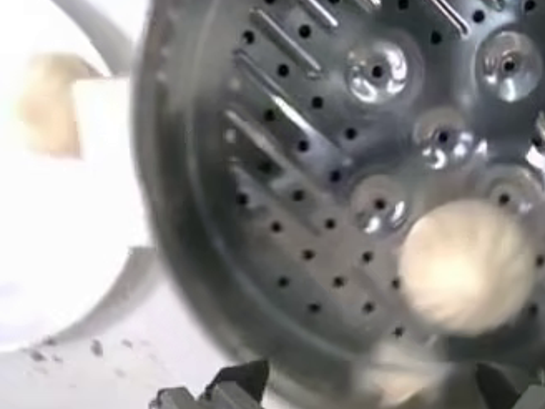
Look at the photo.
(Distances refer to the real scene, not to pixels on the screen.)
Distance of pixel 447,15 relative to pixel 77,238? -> 0.352 m
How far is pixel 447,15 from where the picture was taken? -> 0.309 m
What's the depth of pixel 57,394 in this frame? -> 0.528 m
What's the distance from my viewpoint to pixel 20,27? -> 0.455 m
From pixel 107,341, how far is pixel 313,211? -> 0.280 m
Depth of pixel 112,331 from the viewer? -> 0.511 m
